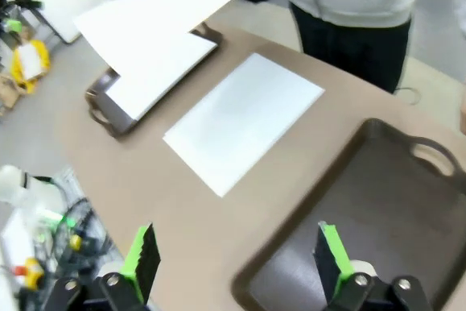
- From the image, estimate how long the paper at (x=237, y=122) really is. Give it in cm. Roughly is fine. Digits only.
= 30
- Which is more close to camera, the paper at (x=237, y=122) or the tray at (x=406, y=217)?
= tray
